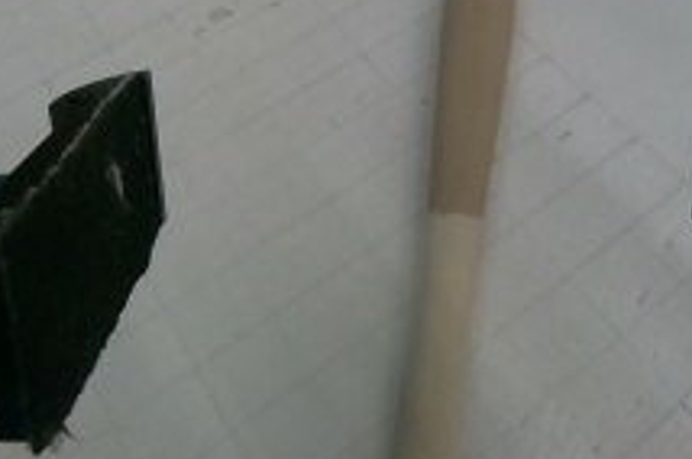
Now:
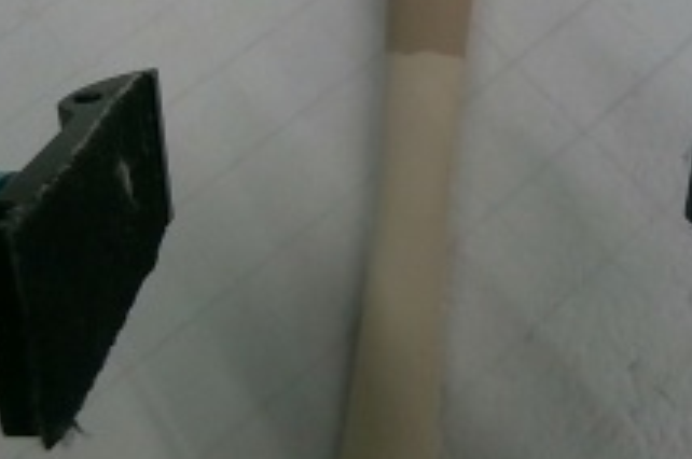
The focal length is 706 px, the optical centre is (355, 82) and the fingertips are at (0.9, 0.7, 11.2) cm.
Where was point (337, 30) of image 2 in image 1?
[394, 192]
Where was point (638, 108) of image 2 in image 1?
[606, 262]
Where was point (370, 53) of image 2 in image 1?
[417, 210]
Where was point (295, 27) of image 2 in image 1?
[364, 187]
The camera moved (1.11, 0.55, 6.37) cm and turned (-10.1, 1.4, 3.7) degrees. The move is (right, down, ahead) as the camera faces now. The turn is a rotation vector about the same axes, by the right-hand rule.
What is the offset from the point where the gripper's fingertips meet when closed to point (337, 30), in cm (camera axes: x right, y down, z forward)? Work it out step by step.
Match in image 1: (394, 192)
Lens distortion: small
Without the rotation = (394, 192) rotated by (10.1, -1.4, -3.7) degrees = (379, 65)
Shift in x = 379 - 337 = 42 px
Pixels from centre = 379 - 355 = 24 px
Depth = (focal length * move right - pixels from centre * move ahead) / shift = (706 * 1.11 - 24 * 6.37) / 42 = (783.66 - 152.88) / 42 = 630.78 / 42 = 15.0 cm
Right of the camera = (x - centre x) * depth / focal length = (337 - 355) * 15.0 / 706 = -0.4 cm
Down from the camera = (y - centre y) * depth / focal length = (30 - 82) * 15.0 / 706 = -1.1 cm
From the fingertips = (right, down, depth) - fingertips = (-0.4, -1.1, 15.0) - (0.9, 0.7, 11.2) = (-1.3, -1.8, 3.8) cm
If I closed now, would that point be between the fingertips? no
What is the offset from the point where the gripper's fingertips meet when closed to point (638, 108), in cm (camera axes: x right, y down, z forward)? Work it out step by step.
Match in image 1: (606, 262)
Lens distortion: small
Without the rotation = (606, 262) rotated by (10.1, -1.4, -3.7) degrees = (587, 118)
Shift in x = 587 - 638 = -51 px
Pixels from centre = 587 - 355 = 232 px
Depth = (focal length * move right - pixels from centre * move ahead) / shift = (706 * 1.11 - 232 * 6.37) / (-51) = (783.66 - 1477.84) / (-51) = -694.18 / (-51) = 13.6 cm
Right of the camera = (x - centre x) * depth / focal length = (638 - 355) * 13.6 / 706 = 5.5 cm
Down from the camera = (y - centre y) * depth / focal length = (108 - 82) * 13.6 / 706 = 0.5 cm
From the fingertips = (right, down, depth) - fingertips = (5.5, 0.5, 13.6) - (0.9, 0.7, 11.2) = (4.6, -0.2, 2.4) cm
If I closed now, would that point be between the fingertips? no
